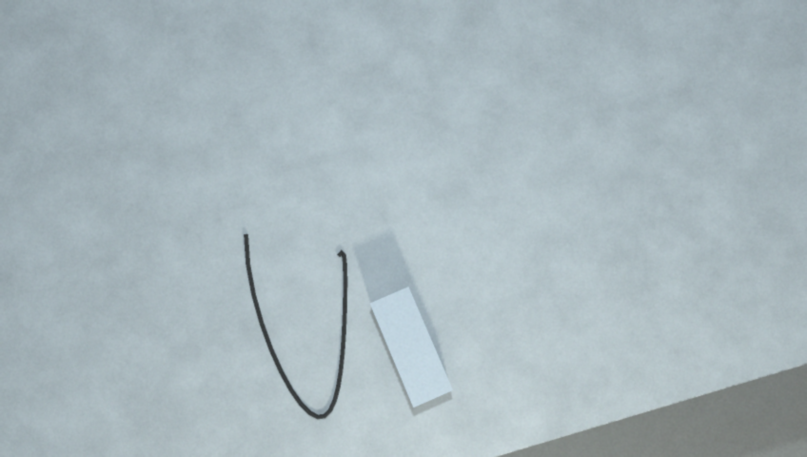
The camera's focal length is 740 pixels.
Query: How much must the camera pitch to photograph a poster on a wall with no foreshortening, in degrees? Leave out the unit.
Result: 80
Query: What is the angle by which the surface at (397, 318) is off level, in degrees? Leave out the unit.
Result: 0
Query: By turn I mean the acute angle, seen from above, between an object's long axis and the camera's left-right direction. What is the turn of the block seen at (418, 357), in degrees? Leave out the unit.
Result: 67
